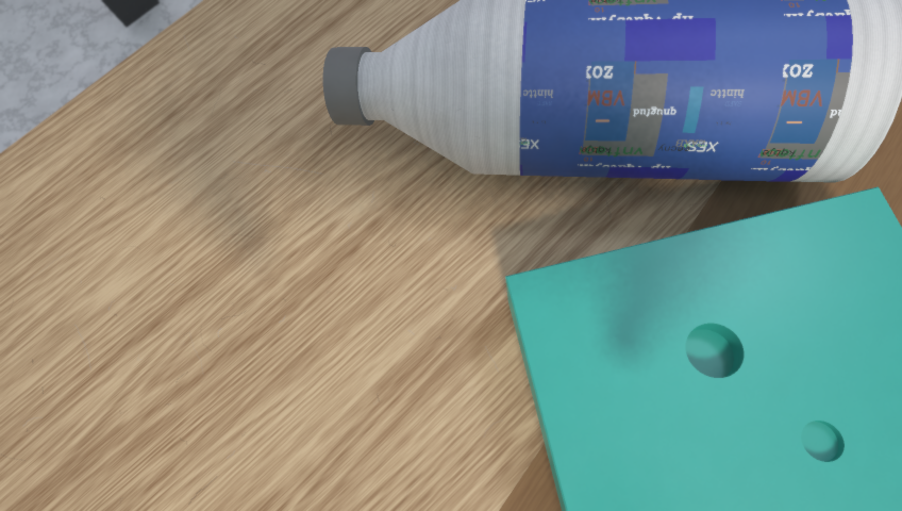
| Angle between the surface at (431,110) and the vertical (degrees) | 30 |
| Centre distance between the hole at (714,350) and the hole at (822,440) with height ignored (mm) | 36 |
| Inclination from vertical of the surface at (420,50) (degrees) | 60 |
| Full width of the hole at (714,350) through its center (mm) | 17 |
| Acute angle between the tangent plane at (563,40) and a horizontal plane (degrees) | 12 |
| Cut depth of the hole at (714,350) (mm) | 9 |
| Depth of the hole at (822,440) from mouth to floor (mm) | 3 |
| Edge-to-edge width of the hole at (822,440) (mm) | 11 |
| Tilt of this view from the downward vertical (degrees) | 22 |
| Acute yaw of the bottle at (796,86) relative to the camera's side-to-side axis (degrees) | 6 |
